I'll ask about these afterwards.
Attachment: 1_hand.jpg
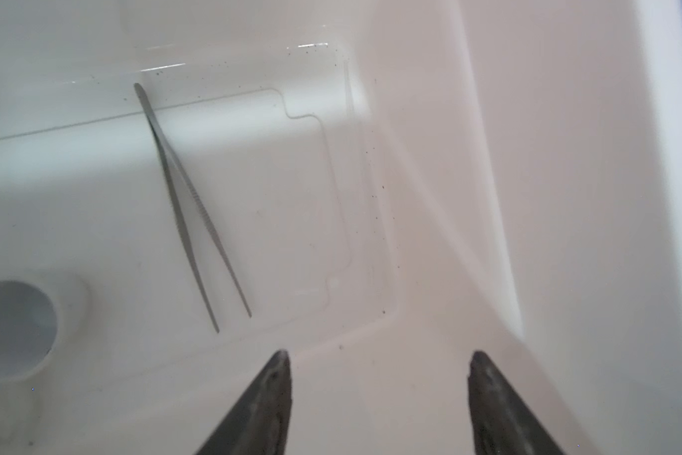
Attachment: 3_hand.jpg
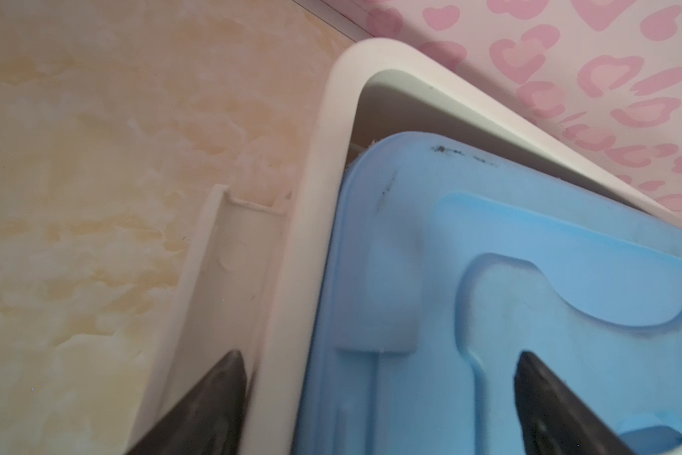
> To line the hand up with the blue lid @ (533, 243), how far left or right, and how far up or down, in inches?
2.7 right, 0.0 up
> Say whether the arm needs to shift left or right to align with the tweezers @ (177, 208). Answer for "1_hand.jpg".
left
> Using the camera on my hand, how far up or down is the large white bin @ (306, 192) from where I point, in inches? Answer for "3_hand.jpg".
1.6 up
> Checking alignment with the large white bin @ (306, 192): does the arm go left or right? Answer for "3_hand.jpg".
left
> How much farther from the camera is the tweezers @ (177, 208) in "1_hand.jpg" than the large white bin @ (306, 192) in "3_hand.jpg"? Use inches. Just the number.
3.9
